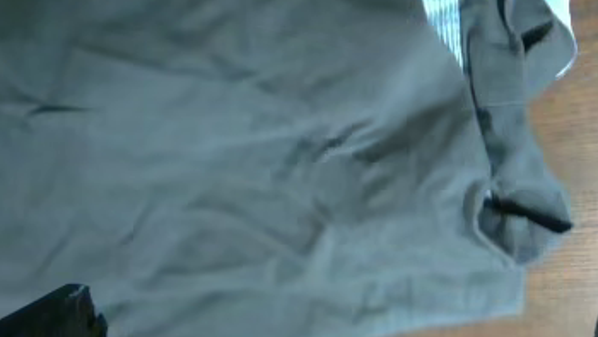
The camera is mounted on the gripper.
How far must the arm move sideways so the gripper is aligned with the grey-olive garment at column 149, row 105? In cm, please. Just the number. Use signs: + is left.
+7.6
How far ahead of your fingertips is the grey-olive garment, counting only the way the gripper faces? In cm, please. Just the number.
12.0
